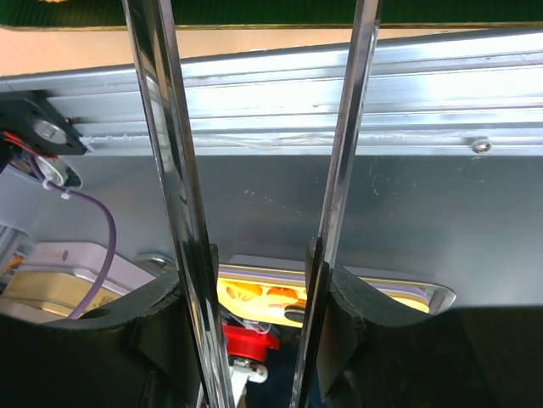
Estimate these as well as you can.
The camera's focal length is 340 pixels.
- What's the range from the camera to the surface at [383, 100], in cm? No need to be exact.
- 21 centimeters
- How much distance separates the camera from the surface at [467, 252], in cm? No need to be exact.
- 35 centimeters
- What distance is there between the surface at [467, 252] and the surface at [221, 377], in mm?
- 329 millimeters
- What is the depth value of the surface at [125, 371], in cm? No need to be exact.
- 6 centimeters
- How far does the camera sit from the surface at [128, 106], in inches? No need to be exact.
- 10 inches
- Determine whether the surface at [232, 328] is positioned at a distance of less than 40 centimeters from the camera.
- no
